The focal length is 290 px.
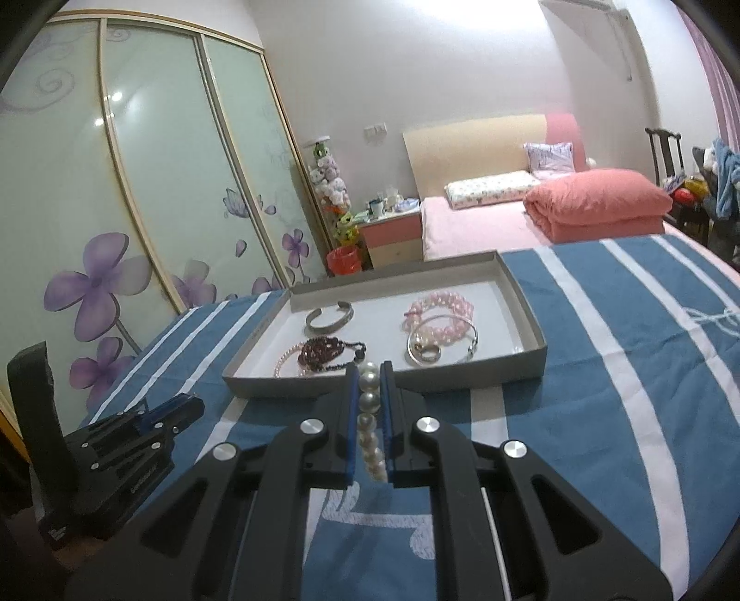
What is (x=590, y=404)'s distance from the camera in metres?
0.159

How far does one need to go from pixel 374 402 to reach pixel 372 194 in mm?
2297

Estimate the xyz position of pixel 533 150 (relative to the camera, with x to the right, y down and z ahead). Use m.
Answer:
(1.227, -1.122, 1.630)

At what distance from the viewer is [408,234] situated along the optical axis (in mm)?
1992

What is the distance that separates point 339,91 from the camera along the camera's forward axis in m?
1.808

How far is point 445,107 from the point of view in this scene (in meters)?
1.746

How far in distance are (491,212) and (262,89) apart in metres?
1.940

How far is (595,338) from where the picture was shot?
0.686ft

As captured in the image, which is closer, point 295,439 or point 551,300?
point 295,439

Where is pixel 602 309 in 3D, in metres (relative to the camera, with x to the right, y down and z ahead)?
(0.259, 0.008, 0.235)

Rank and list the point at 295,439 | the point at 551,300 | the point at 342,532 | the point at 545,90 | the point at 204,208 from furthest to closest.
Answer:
1. the point at 545,90
2. the point at 204,208
3. the point at 551,300
4. the point at 342,532
5. the point at 295,439

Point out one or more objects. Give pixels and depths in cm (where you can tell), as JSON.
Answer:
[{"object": "tray", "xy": [432, 378], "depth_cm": 21.7}, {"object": "white pearl bracelet", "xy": [370, 416]}]

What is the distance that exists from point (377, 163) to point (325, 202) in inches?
20.59

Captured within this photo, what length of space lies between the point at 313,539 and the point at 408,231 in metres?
1.979

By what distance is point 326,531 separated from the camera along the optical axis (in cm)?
14.5

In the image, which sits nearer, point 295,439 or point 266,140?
point 295,439

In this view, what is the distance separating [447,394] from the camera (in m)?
0.226

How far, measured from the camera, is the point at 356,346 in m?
0.320
